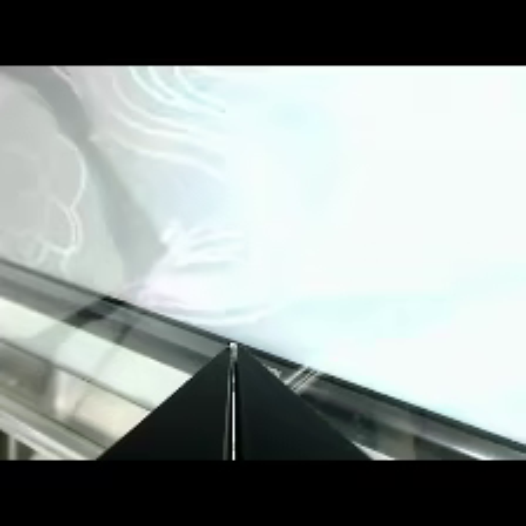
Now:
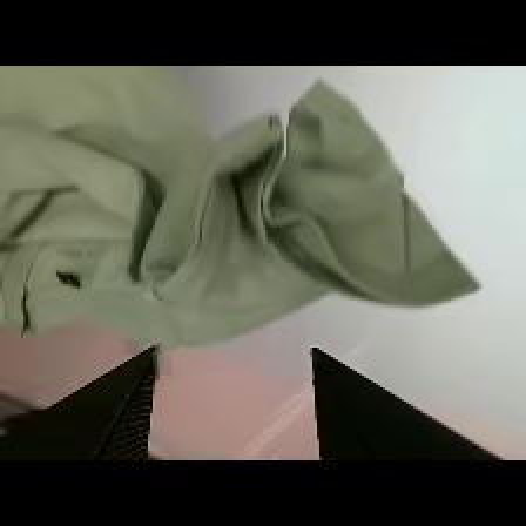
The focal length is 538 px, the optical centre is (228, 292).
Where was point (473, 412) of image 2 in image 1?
out of view
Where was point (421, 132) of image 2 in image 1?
out of view
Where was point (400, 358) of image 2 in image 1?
out of view
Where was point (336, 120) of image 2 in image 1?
out of view
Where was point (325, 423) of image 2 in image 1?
on the gripper
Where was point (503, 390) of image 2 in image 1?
out of view
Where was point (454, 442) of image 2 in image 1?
on the gripper
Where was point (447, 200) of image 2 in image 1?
out of view
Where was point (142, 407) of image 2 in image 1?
on the gripper
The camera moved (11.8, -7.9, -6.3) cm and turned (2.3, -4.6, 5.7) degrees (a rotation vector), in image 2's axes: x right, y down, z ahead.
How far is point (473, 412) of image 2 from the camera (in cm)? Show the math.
In image 1: out of view, so can't triangulate
Depth by eye ≈ 25.9 cm
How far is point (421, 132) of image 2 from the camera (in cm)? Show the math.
In image 1: out of view, so can't triangulate
Depth by eye ≈ 24.0 cm
